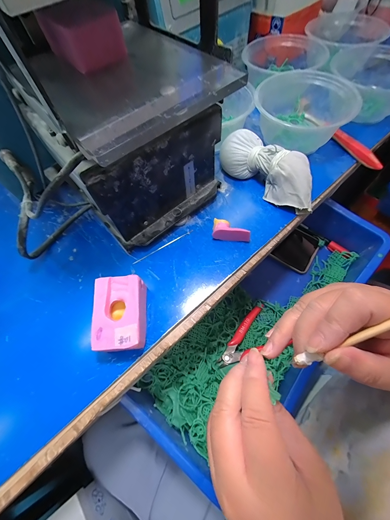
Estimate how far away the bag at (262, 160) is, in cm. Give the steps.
Edge pixels: (220, 148), (312, 188)
Actual size ≈ 13.3 cm
Size in pixels = √((312 - 220)² + (188 - 148)²) = 100 px
Focal length ≈ 220 px
Depth = focal length × actual size / size in pixels = 220 × 13.3 / 100 = 29.3 cm
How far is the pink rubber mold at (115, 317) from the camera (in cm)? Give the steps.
Edge pixels: (119, 276), (118, 351)
Actual size ≈ 7.7 cm
Size in pixels = √((119 - 118)² + (351 - 276)²) = 75 px
Depth = focal length × actual size / size in pixels = 220 × 7.7 / 75 = 22.6 cm
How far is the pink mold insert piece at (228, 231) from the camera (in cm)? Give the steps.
Edge pixels: (212, 228), (250, 235)
Actual size ≈ 4.7 cm
Size in pixels = √((250 - 212)² + (235 - 228)²) = 39 px
Depth = focal length × actual size / size in pixels = 220 × 4.7 / 39 = 26.5 cm
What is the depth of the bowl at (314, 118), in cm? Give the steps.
Edge pixels: (254, 101), (362, 101)
Actual size ≈ 16.1 cm
Size in pixels = 362 - 254 = 108 px
Depth = focal length × actual size / size in pixels = 220 × 16.1 / 108 = 32.8 cm
